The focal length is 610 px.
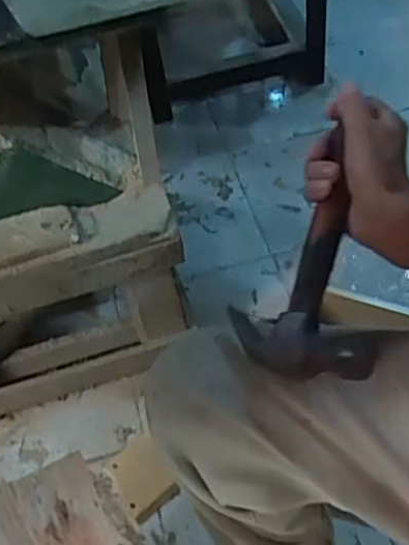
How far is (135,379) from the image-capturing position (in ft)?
3.21

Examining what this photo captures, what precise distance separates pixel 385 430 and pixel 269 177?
936 mm

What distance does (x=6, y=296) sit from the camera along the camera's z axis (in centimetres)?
76.3

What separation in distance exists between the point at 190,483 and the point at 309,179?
0.846 feet

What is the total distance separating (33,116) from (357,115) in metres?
0.50

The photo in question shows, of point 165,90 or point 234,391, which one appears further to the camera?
point 165,90

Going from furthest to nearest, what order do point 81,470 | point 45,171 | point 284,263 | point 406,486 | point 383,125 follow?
point 284,263 > point 45,171 > point 81,470 > point 383,125 > point 406,486

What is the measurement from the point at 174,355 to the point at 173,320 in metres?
0.44

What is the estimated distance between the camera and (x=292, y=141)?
1.34 m

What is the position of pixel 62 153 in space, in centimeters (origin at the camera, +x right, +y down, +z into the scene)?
(-16.9, -14.1, 75.7)

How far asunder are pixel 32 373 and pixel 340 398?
0.68m

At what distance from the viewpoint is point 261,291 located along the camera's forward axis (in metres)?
1.08

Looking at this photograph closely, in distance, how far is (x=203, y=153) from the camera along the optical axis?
138.4 centimetres

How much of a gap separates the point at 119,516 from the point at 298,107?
3.130ft

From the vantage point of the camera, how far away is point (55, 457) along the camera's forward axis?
0.94m

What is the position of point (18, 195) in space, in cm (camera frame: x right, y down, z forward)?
(-22.3, -9.1, 75.4)

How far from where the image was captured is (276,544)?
1.721 feet

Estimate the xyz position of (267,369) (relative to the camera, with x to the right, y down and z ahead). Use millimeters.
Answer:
(46, 70, 437)

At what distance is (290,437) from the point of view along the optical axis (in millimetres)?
427

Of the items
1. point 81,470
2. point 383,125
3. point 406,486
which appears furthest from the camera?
point 81,470

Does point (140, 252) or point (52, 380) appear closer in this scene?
point (140, 252)

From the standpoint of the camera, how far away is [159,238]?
76.5 centimetres

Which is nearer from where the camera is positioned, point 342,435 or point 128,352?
point 342,435
